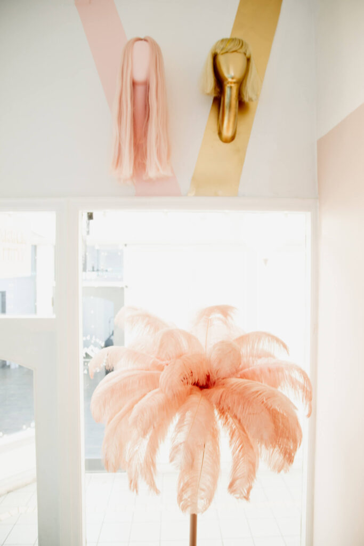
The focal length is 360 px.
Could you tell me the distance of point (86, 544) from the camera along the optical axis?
1.86 metres

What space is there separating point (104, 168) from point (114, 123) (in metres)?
0.21

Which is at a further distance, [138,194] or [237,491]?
[138,194]

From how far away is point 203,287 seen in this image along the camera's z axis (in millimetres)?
1879

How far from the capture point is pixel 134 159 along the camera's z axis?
1694 millimetres

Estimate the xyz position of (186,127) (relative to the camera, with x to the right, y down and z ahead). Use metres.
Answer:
(0.02, -0.70, 1.75)

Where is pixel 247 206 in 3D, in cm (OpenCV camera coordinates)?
(32, -32, 177)

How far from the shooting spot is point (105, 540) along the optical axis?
1.86 m

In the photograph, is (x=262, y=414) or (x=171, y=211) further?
(x=171, y=211)

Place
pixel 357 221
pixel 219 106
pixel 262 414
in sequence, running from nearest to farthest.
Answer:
pixel 262 414, pixel 357 221, pixel 219 106

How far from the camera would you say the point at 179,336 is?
52.2 inches

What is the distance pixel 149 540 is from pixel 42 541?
54 centimetres

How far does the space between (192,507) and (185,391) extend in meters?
0.36

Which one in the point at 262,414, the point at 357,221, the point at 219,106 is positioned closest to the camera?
the point at 262,414

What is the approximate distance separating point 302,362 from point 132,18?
1.88 m

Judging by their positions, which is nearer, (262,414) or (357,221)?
(262,414)

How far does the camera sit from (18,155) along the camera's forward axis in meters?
1.75

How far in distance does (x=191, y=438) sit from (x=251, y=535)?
1.16m

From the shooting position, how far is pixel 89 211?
1.78 meters

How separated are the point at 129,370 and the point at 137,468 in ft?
1.11

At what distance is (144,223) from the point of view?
184 cm

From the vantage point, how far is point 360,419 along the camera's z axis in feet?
4.55

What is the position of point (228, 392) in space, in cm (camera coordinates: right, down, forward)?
(16, 40, 123)
